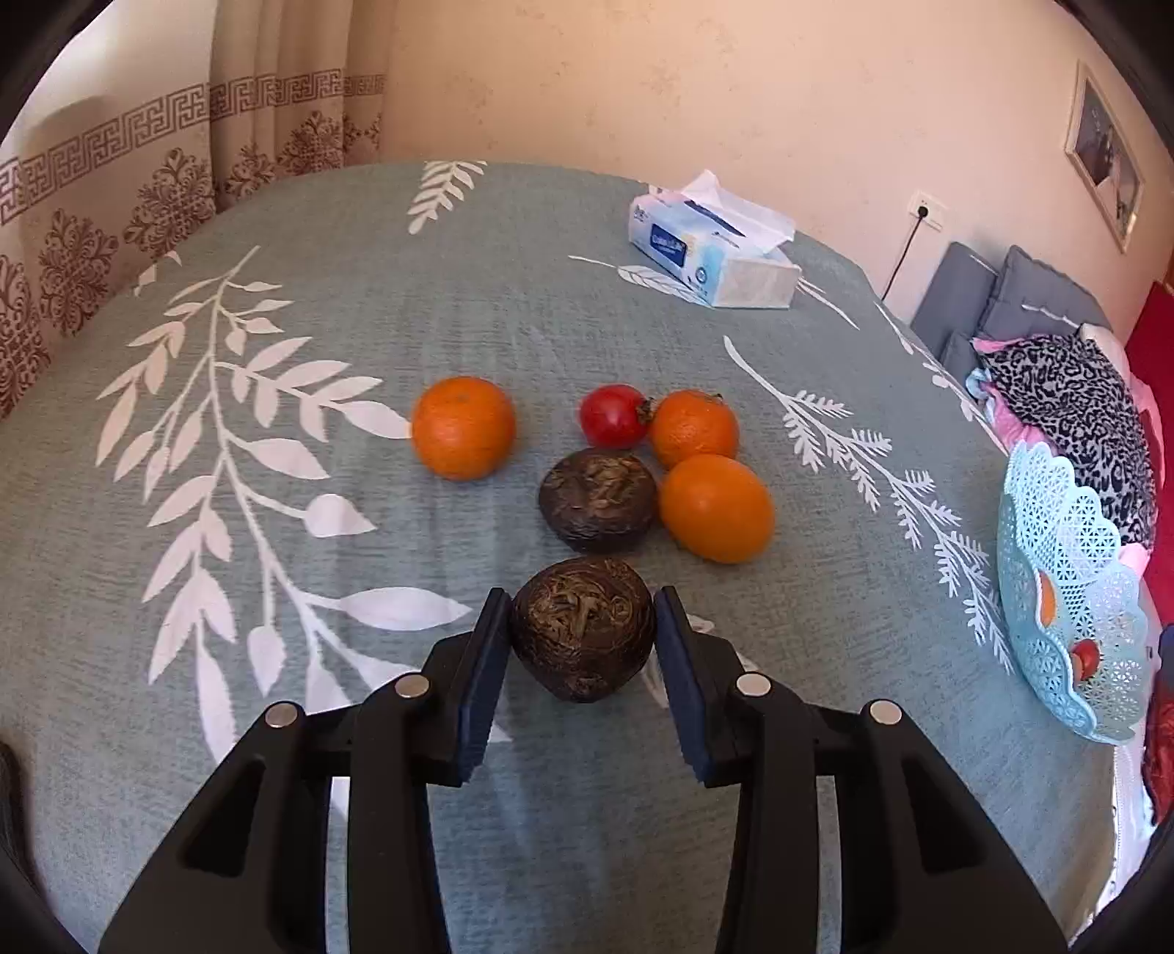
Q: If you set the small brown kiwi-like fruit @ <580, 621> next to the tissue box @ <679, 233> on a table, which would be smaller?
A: the small brown kiwi-like fruit
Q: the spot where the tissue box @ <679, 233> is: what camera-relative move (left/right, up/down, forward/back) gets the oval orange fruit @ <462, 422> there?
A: right 0.113 meters; up 0.165 meters; forward 0.144 meters
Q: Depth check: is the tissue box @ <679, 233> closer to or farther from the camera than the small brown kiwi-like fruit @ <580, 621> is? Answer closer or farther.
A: farther
